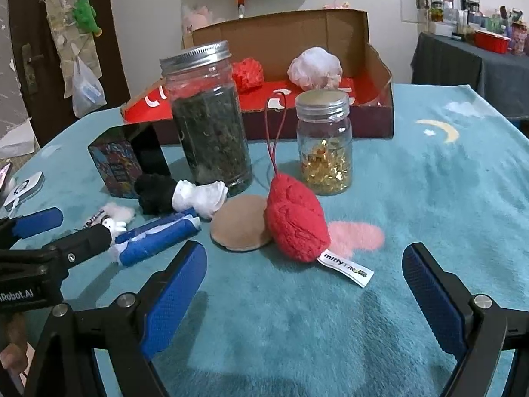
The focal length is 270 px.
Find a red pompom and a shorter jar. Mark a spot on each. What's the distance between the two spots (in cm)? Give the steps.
Red pompom: pixel (296, 223), depth ≈ 14.9 cm
Shorter jar: pixel (325, 131), depth ≈ 18.9 cm
Gap in the image plane ≈ 6.2 cm
Depth gap = 18.9 − 14.9 = 4.0 cm
Total distance = √(gap in the image plane² + depth gap²) = √(6.2² + 4.0²) = 7.4 cm
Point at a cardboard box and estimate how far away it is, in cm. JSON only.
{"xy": [272, 38], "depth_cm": 46.6}
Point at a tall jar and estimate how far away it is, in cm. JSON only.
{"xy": [198, 77], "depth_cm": 16.8}
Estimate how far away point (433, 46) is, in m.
0.963
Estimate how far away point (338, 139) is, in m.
0.196
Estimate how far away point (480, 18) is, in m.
0.838
